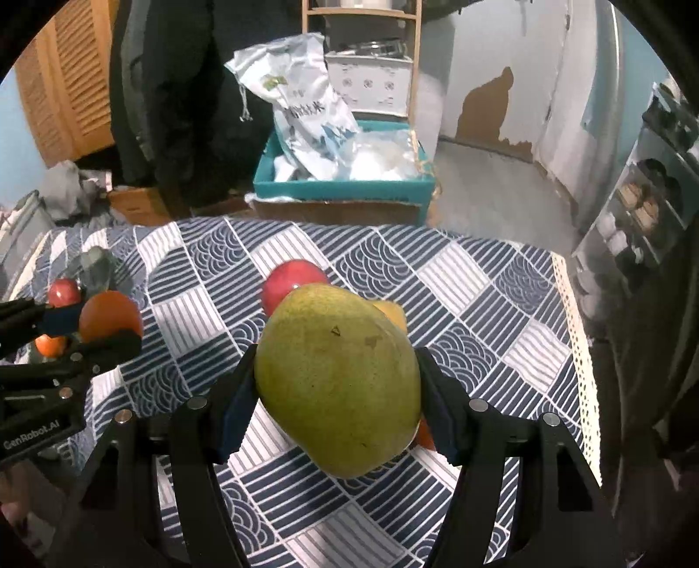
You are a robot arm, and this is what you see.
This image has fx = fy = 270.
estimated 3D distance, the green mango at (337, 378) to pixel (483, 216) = 111.2 centimeters
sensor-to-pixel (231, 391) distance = 7.9 centimeters
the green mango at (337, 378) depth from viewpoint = 7.8 centimeters
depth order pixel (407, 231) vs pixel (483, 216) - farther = pixel (483, 216)
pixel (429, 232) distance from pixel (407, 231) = 3.1 centimeters
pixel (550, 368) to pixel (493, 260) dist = 15.9 centimeters
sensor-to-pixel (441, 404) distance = 7.4 centimeters
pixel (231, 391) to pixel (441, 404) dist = 6.7 centimeters
